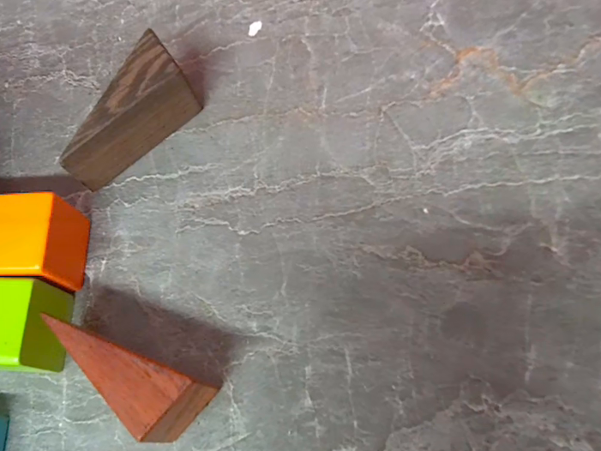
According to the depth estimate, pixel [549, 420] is 19.4 cm from the camera.
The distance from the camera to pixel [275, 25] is 26.4 cm.
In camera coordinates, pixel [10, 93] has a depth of 27.7 cm.
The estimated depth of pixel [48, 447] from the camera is 22.0 cm.
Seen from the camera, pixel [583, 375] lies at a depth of 19.7 cm.
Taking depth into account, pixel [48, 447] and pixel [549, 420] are 18.4 cm apart.
